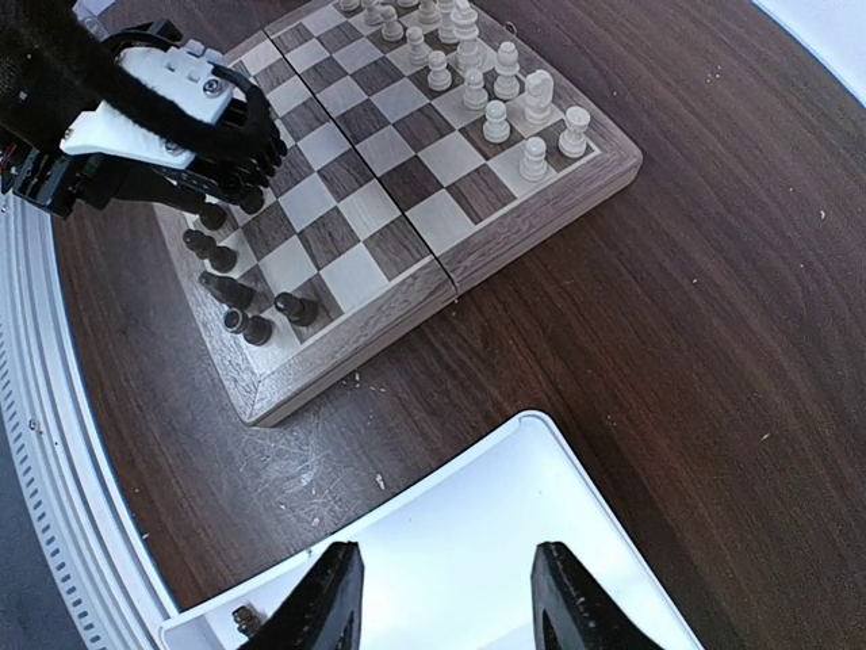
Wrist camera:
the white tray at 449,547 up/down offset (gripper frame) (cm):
12 down
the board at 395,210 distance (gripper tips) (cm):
20
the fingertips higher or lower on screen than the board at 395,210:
lower
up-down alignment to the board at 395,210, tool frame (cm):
4 up
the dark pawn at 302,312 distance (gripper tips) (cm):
18
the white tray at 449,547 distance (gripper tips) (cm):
16
